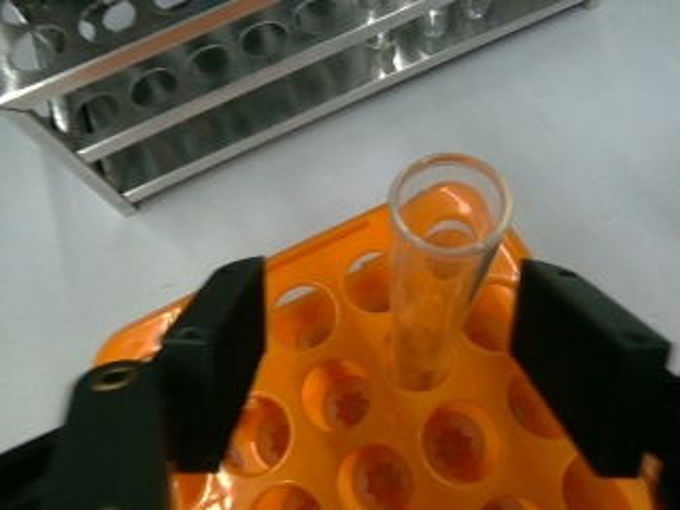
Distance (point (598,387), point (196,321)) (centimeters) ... 6
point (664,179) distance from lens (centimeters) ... 18
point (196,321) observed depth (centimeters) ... 7
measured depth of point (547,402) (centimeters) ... 8
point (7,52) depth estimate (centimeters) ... 15
